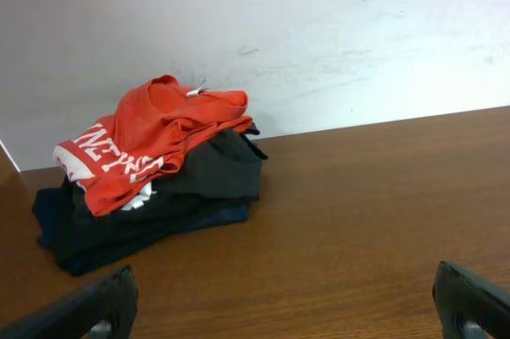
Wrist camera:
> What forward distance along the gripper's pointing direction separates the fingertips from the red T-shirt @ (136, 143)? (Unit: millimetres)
287
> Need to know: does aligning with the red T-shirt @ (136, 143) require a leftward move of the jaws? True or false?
True.
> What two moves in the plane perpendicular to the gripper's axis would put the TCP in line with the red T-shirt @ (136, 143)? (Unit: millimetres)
left: 189 and down: 65
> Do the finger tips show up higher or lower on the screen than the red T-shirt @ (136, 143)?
Lower.
